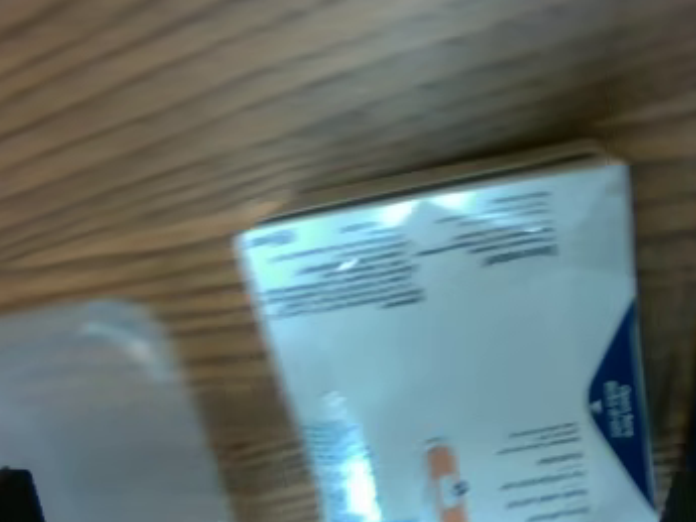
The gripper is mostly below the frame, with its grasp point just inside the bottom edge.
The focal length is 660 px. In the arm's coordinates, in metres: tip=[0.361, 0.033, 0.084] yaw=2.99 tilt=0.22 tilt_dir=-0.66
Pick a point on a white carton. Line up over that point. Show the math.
White carton: pixel (442, 279)
Spot straight below the gripper: (387, 355)
Error right in the image: about 0.011 m
Error up in the image: about 0.019 m
Image right, in the arm's axes = (cos(yaw), sin(yaw)) = (cos(2.99), sin(2.99)) = (-0.989, 0.151)
Image up, in the arm's axes = (-sin(yaw), cos(yaw)) = (-0.151, -0.989)
Move = error right * image right + error up * image up = 0.011 * (-0.989, 0.151) + 0.019 * (-0.151, -0.989) = (-0.014, -0.017) m
Goal = tip + move = (0.361, 0.033) + (-0.014, -0.017) = (0.347, 0.016) m
Distance to move = sqrt((-0.014)^2 + (-0.017)^2) = 0.022 m
Lined up already (within 0.02 m)? 0.022 >= 0.02, so no
